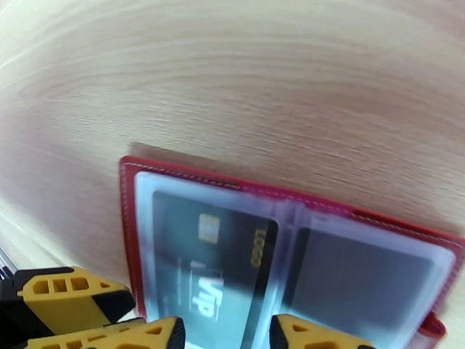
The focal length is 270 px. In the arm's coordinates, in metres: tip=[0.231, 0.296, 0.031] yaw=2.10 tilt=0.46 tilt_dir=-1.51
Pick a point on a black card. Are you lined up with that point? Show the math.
Black card: at (214, 251)
Spot straight below the gripper: (248, 299)
Error right in the image ~ -0.015 m
Error up in the image ~ 0.022 m
Image right, in the arm's axes = (cos(yaw), sin(yaw)) = (cos(2.10), sin(2.10)) = (-0.505, 0.863)
Image up, in the arm's axes = (-sin(yaw), cos(yaw)) = (-0.863, -0.505)
Move = error right * image right + error up * image up = -0.015 * (-0.505, 0.863) + 0.022 * (-0.863, -0.505) = (-0.011, -0.024) m
Target = tip + move = (0.231, 0.296) + (-0.011, -0.024) = (0.220, 0.272) m
Distance to move = sqrt((-0.011)**2 + (-0.024)**2) = 0.026 m
Lined up (within 0.02 m)? 0.026 >= 0.02, so no
